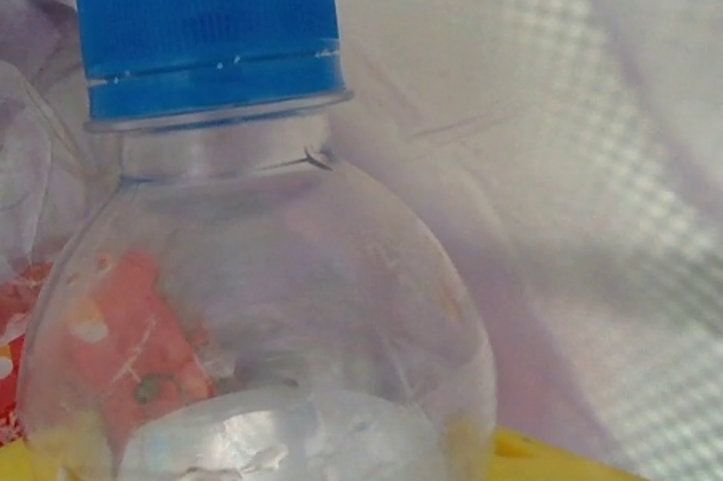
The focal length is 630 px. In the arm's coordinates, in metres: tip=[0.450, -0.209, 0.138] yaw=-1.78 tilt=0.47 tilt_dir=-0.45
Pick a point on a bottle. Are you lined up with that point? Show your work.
Bottle: pixel (215, 352)
Where the gripper would land: (233, 327)
Error right in the image ≈ -0.010 m
Error up in the image ≈ 0.022 m (measured in the arm's xy plane; from this camera angle, the point appears below the landing spot)
Image right, in the arm's axes = (cos(yaw), sin(yaw)) = (cos(-1.78), sin(-1.78)) = (-0.208, -0.978)
Image up, in the arm's axes = (-sin(yaw), cos(yaw)) = (0.978, -0.208)
Move = error right × image right + error up × image up = -0.010 × (-0.208, -0.978) + 0.022 × (0.978, -0.208) = (0.024, 0.005) m
Target = tip + move = (0.450, -0.209) + (0.024, 0.005) = (0.474, -0.204) m
Length of the move = √(0.024² + 0.005²) = 0.025 m
Lined up (within 0.02 m)? 0.025 ≥ 0.02, so no
